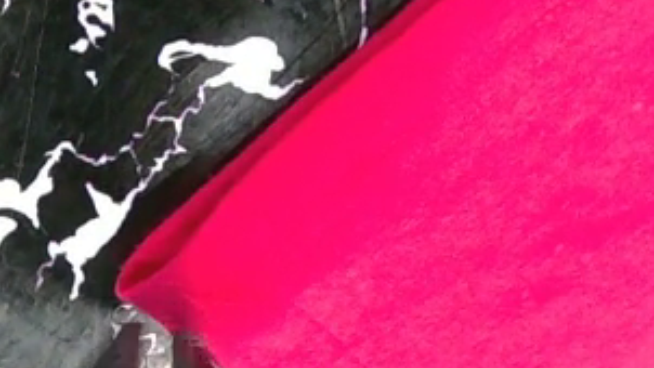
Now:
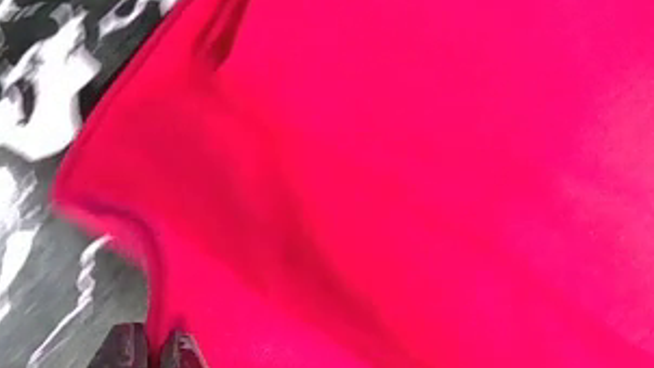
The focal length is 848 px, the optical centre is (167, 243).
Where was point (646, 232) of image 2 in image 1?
out of view
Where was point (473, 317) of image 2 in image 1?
out of view
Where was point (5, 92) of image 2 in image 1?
out of view
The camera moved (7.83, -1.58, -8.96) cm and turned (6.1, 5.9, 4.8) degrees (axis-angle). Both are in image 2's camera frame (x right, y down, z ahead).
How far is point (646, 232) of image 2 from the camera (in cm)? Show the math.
Same point in image 1: out of view, so can't triangulate
Depth ≈ 29.6 cm
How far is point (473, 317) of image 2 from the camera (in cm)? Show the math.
Same point in image 1: out of view, so can't triangulate
Depth ≈ 28.8 cm
